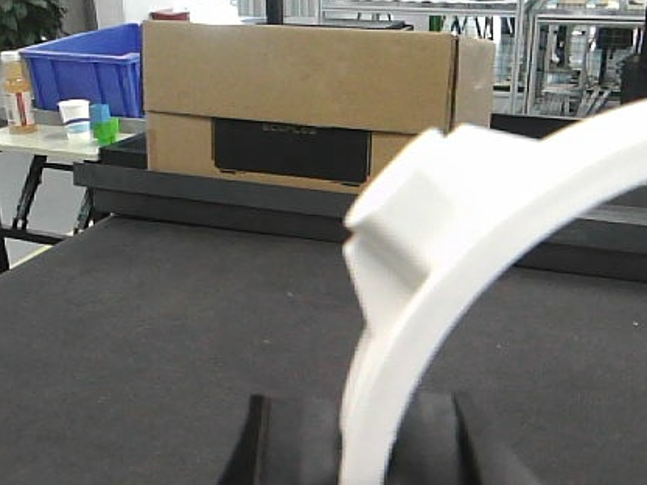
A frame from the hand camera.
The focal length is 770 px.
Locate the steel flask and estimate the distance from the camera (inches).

Not found.

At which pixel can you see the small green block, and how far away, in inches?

(104, 128), 66.3 inches

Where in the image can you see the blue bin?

(97, 69)

